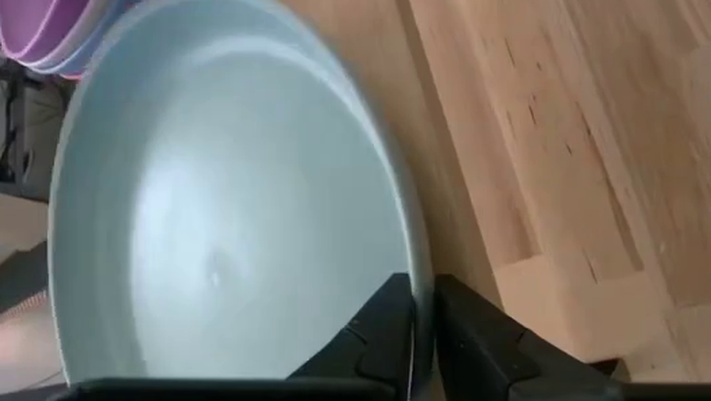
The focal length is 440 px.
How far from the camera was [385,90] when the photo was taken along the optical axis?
0.14 metres

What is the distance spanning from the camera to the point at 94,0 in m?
0.18

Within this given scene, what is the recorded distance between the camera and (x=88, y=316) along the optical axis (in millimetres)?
182

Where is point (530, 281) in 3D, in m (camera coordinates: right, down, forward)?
(0.100, 0.046, 0.242)

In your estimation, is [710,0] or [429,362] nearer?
[429,362]

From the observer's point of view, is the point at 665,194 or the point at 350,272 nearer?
the point at 350,272

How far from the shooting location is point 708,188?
0.638ft

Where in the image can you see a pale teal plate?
(222, 228)

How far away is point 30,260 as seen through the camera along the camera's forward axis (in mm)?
3360

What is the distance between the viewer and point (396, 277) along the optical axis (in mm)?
100

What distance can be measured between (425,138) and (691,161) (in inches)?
6.31

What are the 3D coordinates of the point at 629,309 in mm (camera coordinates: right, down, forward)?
(138, 55, 208)

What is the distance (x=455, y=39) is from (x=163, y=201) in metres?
0.21

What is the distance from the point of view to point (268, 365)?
142mm

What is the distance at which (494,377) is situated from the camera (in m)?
0.06

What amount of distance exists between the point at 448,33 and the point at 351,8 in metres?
0.17

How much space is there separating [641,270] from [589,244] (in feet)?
0.09

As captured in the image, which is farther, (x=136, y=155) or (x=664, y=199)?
(x=664, y=199)
